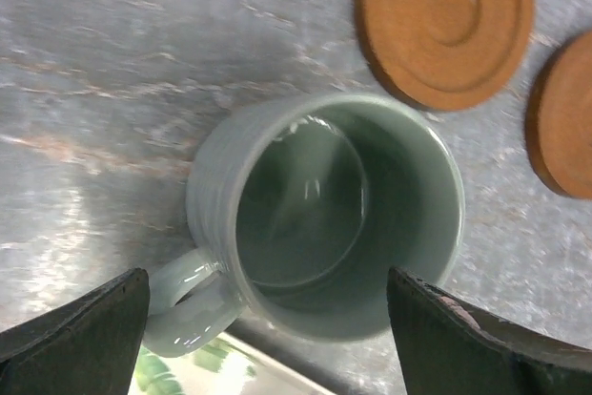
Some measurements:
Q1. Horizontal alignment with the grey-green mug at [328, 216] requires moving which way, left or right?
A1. right

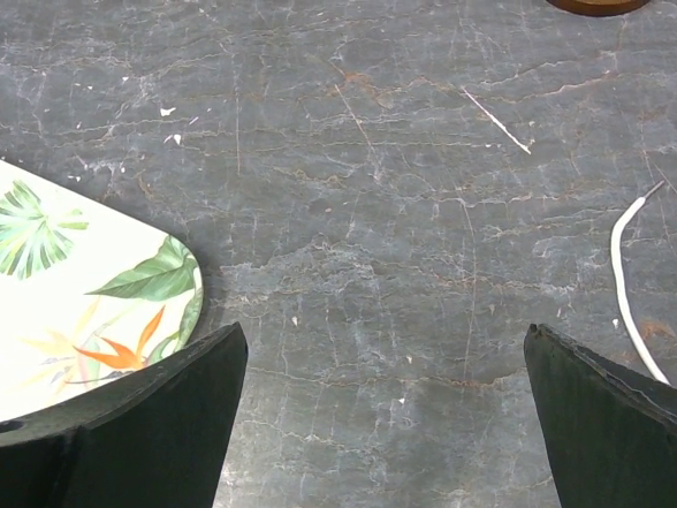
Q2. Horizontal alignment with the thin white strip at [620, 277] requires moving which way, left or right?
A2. right

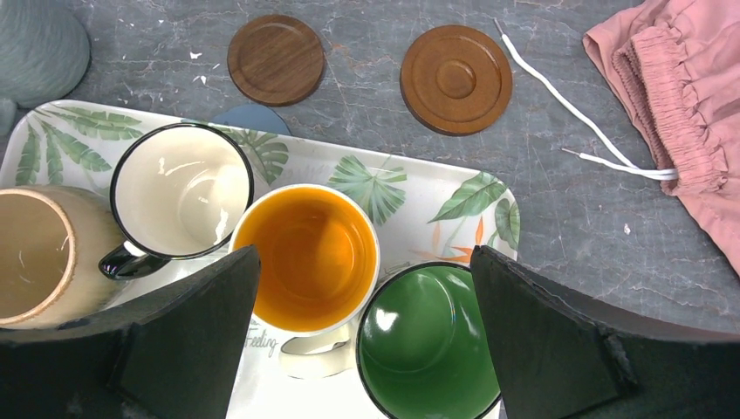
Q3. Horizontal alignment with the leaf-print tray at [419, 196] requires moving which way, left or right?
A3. right

